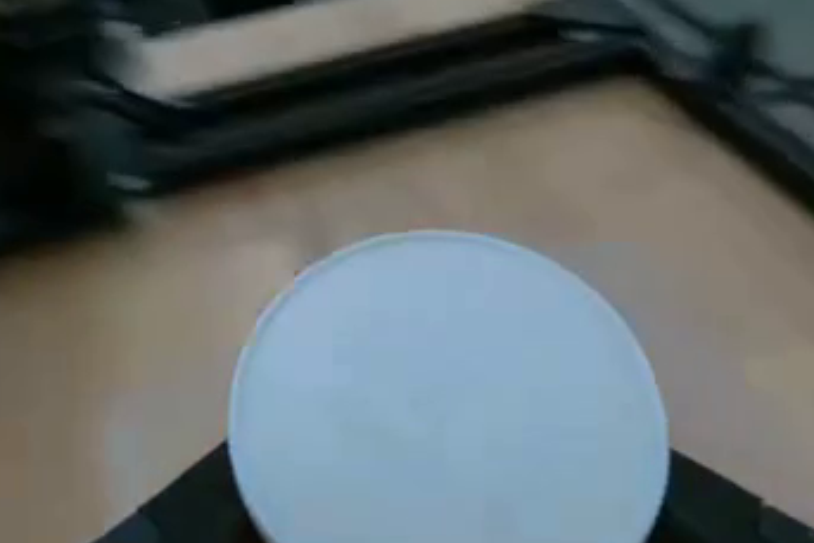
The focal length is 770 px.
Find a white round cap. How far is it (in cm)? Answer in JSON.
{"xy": [447, 413], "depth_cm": 7.6}
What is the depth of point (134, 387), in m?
0.33
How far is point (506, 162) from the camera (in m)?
0.41
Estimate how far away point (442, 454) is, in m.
0.07
